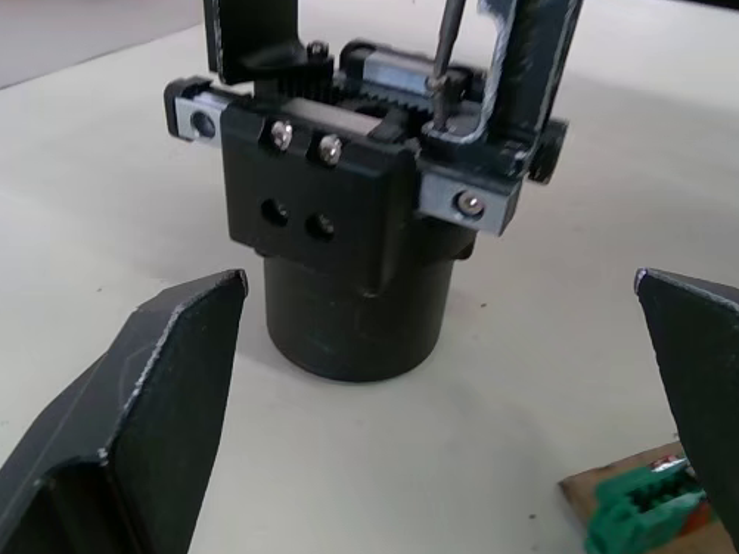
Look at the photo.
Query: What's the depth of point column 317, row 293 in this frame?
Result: 12.9 cm
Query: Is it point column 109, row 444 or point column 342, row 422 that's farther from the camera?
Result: Point column 342, row 422
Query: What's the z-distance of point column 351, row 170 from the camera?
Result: 9.9 cm
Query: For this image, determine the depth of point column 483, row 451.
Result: 13.4 cm
